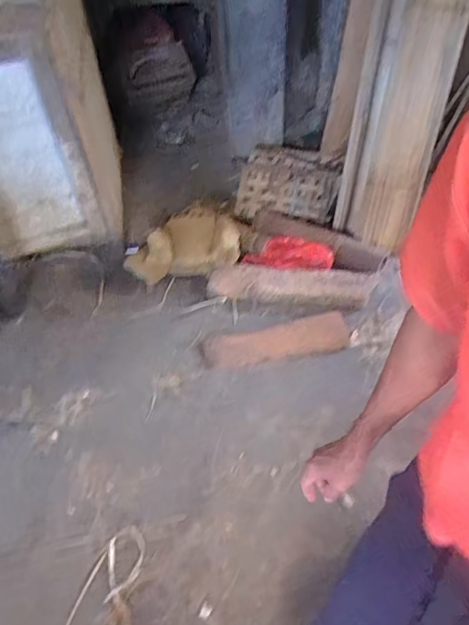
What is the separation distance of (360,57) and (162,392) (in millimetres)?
1391

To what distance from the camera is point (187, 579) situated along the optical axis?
3.310 feet

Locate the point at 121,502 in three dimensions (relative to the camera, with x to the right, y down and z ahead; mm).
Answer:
(-280, 470, 1122)

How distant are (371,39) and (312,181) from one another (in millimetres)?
498

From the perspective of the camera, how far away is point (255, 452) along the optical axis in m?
1.190

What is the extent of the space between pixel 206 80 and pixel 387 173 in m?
1.167

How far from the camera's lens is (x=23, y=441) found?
1245 millimetres

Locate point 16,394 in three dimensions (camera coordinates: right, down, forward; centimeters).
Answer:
(-63.0, 23.6, 130.9)

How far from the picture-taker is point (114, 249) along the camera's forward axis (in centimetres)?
163.7

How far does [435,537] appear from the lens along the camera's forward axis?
1.439 feet

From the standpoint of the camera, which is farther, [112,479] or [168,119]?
[168,119]

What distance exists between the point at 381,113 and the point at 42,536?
1.564 m

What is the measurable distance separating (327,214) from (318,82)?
93.8cm

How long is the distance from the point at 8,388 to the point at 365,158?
1353 mm

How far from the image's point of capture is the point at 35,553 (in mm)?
1037

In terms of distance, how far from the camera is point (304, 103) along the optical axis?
2199mm

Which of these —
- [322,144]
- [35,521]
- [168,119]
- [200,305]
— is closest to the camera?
[35,521]

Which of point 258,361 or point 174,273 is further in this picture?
point 174,273

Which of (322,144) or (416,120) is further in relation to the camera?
(322,144)

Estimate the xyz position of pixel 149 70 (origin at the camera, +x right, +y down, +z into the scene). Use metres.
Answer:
(-0.351, -0.995, 1.859)

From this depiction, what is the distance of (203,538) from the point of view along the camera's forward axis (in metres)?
1.067

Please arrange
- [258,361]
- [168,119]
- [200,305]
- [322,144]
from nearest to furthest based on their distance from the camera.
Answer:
1. [258,361]
2. [200,305]
3. [322,144]
4. [168,119]

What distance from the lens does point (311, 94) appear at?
221.5 cm
